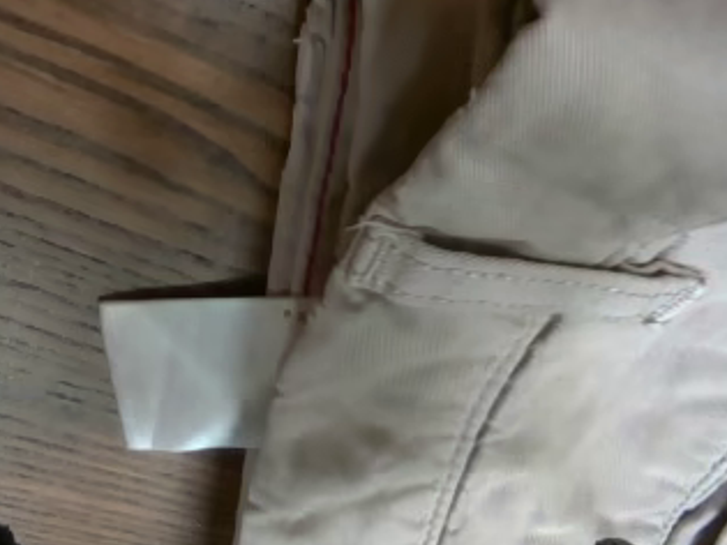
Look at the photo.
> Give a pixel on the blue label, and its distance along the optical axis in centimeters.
not in view
> Along the viewing direction, how far away is the white label (centimeters)? Roughly is fine.
approx. 15 centimeters
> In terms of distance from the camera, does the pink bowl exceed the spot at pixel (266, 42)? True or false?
pink bowl not visible
> Give me the range from the camera to the spot at pixel (248, 162). I need it in centimeters. Roughly is fine.
approx. 13 centimeters
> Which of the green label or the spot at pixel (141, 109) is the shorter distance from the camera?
green label not visible
> How far does the spot at pixel (612, 81) lie from the point of view of this shot (centimeters)? Roughly is fine.
approx. 12 centimeters
